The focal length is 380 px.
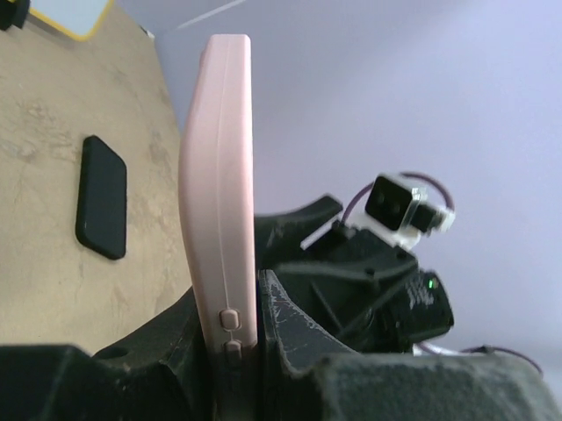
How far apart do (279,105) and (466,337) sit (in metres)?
0.611

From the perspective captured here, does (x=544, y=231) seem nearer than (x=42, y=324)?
No

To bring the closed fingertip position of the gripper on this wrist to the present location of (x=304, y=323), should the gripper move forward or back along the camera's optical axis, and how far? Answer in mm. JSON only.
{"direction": "back", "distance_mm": 57}

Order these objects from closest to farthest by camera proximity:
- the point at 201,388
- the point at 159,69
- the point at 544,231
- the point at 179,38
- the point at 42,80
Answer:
the point at 201,388
the point at 42,80
the point at 544,231
the point at 159,69
the point at 179,38

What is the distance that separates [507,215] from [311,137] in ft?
1.363

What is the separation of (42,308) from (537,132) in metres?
0.856

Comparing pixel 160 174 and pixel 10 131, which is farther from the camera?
pixel 160 174

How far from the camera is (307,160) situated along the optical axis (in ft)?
2.667

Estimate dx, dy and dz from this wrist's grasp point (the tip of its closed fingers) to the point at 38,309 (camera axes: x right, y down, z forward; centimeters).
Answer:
(-19.1, 5.8, 16.0)

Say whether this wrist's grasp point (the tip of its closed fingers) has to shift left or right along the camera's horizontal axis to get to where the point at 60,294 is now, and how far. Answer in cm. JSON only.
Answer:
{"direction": "left", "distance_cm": 18.9}

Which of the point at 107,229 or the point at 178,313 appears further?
the point at 107,229

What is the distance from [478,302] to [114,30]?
0.851 m

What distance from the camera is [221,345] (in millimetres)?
82

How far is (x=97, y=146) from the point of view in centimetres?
45.4

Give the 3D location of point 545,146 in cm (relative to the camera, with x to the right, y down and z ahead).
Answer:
(50.6, -12.3, 74.6)

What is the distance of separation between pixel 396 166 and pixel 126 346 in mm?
771

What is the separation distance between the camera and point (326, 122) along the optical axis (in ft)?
2.650

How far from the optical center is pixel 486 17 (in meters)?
0.765

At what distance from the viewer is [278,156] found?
0.822 meters

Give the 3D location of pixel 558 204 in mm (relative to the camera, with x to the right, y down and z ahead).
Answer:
(528, -11, 743)

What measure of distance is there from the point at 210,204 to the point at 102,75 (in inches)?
22.78

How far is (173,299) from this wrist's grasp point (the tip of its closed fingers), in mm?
448

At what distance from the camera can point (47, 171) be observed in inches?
14.53

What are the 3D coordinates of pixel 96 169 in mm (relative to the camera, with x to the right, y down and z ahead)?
(-219, -48, 434)

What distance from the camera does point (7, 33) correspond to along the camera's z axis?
0.372m

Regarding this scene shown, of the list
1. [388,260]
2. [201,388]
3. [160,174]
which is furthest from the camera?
[160,174]

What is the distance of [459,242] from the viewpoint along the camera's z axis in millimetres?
769
